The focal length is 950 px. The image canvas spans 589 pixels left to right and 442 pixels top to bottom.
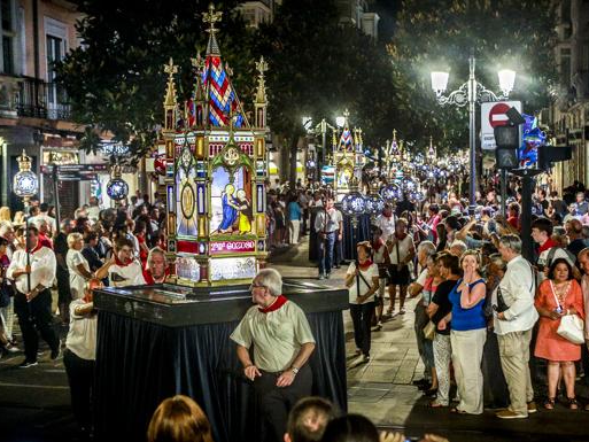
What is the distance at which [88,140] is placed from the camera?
24.8 metres

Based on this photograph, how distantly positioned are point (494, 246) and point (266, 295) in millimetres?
5967

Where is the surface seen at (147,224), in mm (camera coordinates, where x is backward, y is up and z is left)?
(-19457, -70, 2988)

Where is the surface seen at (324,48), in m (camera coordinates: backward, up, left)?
(-45.39, 8.20, -1.42)

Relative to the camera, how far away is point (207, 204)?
9.02 m

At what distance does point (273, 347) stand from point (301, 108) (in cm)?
3841

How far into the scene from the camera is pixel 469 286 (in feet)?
30.8

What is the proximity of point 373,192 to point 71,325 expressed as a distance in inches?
668

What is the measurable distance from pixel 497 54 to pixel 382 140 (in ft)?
44.3

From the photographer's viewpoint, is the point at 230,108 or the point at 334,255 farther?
the point at 334,255

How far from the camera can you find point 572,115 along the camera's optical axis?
181ft

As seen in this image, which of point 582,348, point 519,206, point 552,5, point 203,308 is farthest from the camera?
point 552,5

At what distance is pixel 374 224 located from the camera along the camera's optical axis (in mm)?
22737

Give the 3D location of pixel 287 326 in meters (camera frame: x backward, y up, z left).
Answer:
(-7.38, -0.82, 0.05)

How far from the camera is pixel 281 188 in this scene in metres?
42.7

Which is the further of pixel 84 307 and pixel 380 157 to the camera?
pixel 380 157

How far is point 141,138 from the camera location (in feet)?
78.9

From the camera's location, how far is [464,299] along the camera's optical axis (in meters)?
9.43

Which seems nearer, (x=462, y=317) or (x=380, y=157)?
(x=462, y=317)

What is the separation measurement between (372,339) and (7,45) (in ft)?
53.6

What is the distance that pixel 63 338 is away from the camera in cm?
1452

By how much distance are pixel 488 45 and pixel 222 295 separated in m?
32.5

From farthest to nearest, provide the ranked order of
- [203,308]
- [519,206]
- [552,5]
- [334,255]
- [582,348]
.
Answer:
[552,5] > [334,255] > [519,206] > [582,348] > [203,308]
